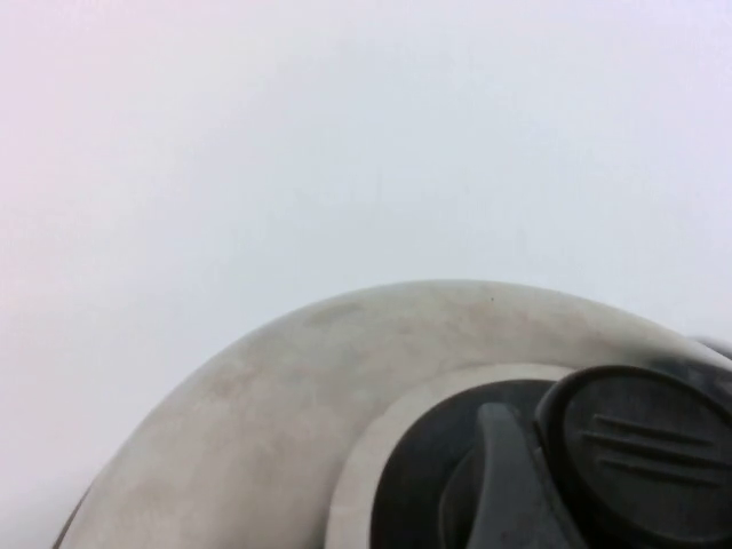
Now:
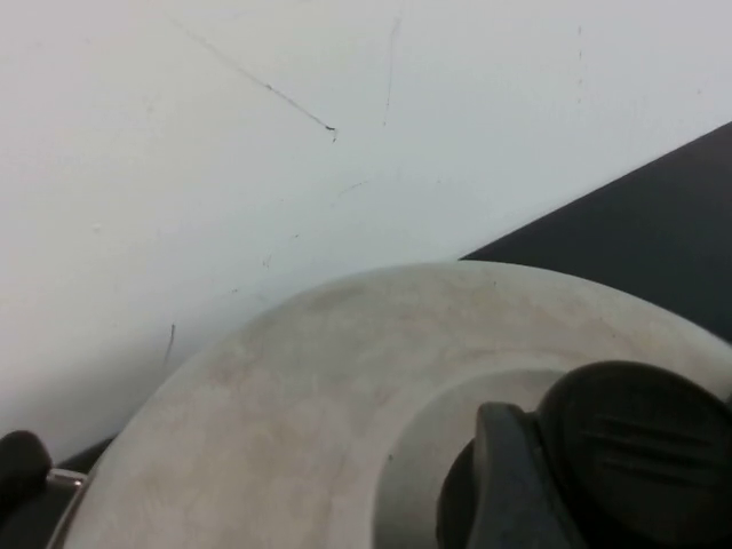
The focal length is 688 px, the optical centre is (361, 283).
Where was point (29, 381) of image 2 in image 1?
out of view
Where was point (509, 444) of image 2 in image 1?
on the gripper
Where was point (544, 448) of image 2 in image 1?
on the gripper
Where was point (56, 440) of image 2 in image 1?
out of view
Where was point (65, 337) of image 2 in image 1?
out of view
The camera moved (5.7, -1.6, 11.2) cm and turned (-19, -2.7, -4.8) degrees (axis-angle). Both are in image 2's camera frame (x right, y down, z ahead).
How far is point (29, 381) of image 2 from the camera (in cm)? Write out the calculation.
Same point in image 1: out of view, so can't triangulate
Estimated depth ≈ 35.7 cm
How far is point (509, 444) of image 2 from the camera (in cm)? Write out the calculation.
Same point in image 1: it moves with the camera, so can't triangulate
Estimated depth ≈ 9.5 cm
